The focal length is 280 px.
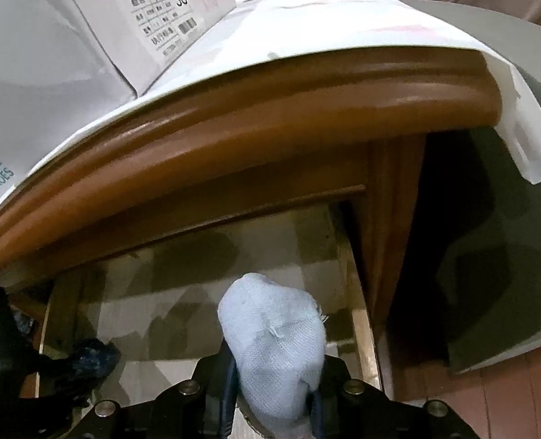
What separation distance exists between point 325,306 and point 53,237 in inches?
8.91

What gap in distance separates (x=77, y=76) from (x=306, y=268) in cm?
25.4

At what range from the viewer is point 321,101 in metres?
0.071

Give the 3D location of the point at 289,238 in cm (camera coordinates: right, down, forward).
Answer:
(2.1, 2.1, 30.7)

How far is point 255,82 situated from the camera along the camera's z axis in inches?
2.78

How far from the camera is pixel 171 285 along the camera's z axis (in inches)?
12.33

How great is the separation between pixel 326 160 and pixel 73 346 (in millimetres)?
373

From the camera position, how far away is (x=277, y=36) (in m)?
0.086

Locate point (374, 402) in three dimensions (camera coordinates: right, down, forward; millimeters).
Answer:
(30, 52, 64)

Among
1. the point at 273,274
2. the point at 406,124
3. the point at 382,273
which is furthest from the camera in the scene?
the point at 273,274

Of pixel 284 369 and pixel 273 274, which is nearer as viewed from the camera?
pixel 284 369

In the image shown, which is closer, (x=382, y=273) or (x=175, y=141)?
(x=175, y=141)

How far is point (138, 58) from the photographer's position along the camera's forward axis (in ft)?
0.259

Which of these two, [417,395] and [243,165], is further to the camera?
[417,395]

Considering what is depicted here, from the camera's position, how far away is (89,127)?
0.253 ft

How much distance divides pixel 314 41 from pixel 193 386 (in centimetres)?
10.4

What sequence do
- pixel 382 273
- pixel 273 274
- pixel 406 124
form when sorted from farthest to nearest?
pixel 273 274, pixel 382 273, pixel 406 124

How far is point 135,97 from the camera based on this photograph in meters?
0.079

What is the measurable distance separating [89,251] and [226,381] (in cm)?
14.5

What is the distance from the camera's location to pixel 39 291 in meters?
0.267

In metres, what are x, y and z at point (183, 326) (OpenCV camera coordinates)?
(-0.095, 0.113, 0.278)

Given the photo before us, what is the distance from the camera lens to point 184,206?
0.463 feet

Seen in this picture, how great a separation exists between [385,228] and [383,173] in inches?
1.90
